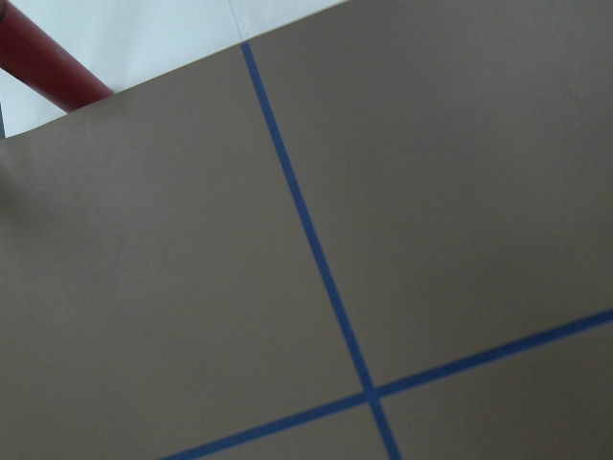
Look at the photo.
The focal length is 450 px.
the surface at (160,417) distance to camera:
42.0cm
the surface at (49,357) distance to camera:
45.2cm
the surface at (415,415) distance to camera:
38.2cm
